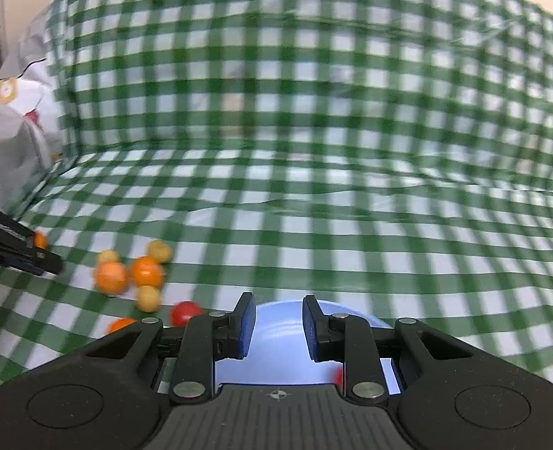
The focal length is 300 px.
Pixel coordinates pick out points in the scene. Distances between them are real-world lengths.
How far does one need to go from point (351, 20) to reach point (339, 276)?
1.385 ft

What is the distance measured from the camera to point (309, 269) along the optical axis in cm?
33.5

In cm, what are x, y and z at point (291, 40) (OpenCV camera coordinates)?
(2.5, -31.0, 44.6)

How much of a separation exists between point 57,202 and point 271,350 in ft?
1.352

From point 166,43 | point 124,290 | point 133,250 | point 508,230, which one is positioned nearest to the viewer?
point 124,290

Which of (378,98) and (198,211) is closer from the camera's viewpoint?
(198,211)

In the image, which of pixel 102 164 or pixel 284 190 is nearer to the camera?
pixel 284 190

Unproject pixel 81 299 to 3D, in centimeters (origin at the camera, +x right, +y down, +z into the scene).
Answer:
(-22.2, 8.4, 28.7)

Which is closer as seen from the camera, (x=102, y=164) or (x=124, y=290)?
(x=124, y=290)

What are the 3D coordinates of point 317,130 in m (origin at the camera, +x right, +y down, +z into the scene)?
(0.074, -0.169, 0.524)

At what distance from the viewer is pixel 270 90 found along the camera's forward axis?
49.0cm

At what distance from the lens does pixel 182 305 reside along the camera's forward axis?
27.0 cm

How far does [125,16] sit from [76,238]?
0.416 meters

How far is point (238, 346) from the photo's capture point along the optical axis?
0.091 metres

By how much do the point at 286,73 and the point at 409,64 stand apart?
0.720ft

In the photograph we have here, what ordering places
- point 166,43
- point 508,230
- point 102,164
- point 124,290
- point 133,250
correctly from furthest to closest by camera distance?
1. point 102,164
2. point 166,43
3. point 508,230
4. point 133,250
5. point 124,290

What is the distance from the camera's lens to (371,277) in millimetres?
329

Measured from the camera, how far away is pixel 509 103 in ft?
1.440

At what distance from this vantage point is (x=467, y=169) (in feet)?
1.678

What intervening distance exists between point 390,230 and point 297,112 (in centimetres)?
26.1

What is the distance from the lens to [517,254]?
0.355 meters

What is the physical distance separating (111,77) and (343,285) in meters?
0.540

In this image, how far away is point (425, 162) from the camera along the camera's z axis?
0.523m
